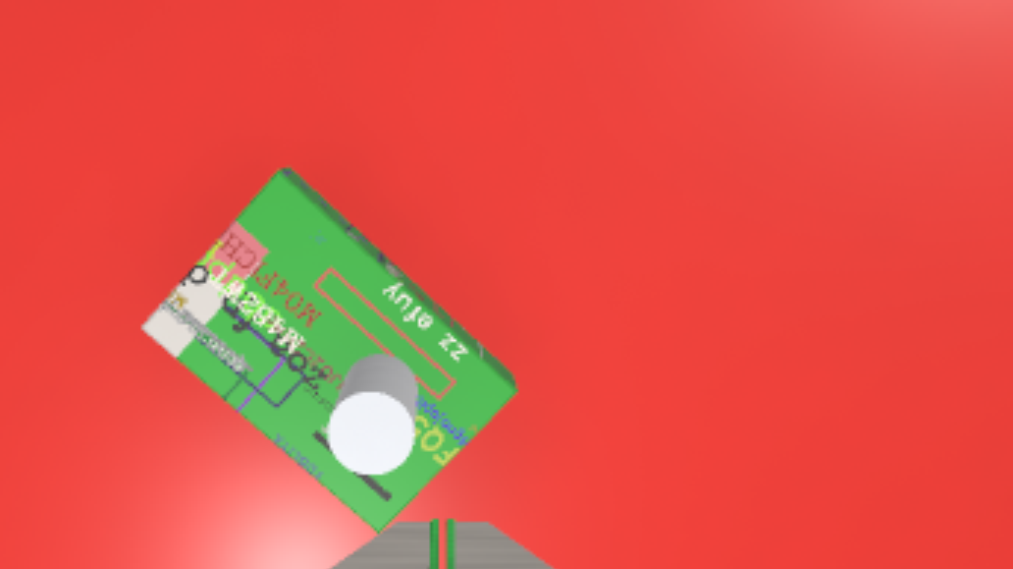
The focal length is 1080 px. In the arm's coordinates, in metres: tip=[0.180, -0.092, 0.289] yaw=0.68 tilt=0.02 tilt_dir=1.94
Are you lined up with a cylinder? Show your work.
Cylinder: pixel (375, 417)
Spot straight below the gripper: (439, 294)
Offset right in the picture ~ -0.018 m
Offset up in the picture ~ -0.022 m
Picture right, in the arm's axes = (cos(yaw), sin(yaw)) = (cos(0.68), sin(0.68)) = (0.778, 0.629)
Picture up, in the arm's axes = (-sin(yaw), cos(yaw)) = (-0.629, 0.778)
Move = offset right * picture right + offset up * picture up = -0.018 * (0.778, 0.629) + (-0.022) * (-0.629, 0.778) = (0.000, -0.028) m
Target = tip + move = (0.180, -0.092) + (0.000, -0.028) = (0.180, -0.120) m
Distance to move = sqrt(0.000**2 + (-0.028)**2) = 0.028 m
Lined up (within 0.02 m)? 0.028 >= 0.02, so no
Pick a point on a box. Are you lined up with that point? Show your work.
Box: pixel (310, 331)
Spot straight below the gripper: (439, 294)
Offset right in the picture ~ -0.040 m
Offset up in the picture ~ -0.008 m
Picture right, in the arm's axes = (cos(yaw), sin(yaw)) = (cos(0.68), sin(0.68)) = (0.778, 0.629)
Picture up, in the arm's axes = (-sin(yaw), cos(yaw)) = (-0.629, 0.778)
Move = offset right * picture right + offset up * picture up = -0.040 * (0.778, 0.629) + (-0.008) * (-0.629, 0.778) = (-0.026, -0.031) m
Target = tip + move = (0.180, -0.092) + (-0.026, -0.031) = (0.154, -0.123) m
Distance to move = sqrt((-0.026)**2 + (-0.031)**2) = 0.040 m
Lined up (within 0.02 m)? 0.040 >= 0.02, so no
